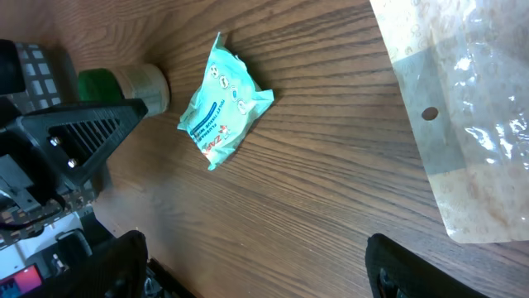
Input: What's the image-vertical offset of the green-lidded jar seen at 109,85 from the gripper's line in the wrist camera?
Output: 0.013 meters up
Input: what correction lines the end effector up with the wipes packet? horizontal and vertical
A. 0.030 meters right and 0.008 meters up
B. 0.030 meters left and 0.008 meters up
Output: B.
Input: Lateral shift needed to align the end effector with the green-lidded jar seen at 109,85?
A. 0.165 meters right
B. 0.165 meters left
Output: B.
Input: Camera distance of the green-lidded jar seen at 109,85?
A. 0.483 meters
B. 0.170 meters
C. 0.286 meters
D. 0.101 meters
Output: C.
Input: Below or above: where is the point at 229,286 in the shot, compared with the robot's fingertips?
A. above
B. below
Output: B.
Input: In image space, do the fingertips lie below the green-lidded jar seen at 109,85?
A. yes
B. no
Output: A.
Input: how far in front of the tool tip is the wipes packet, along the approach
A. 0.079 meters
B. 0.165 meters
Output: B.
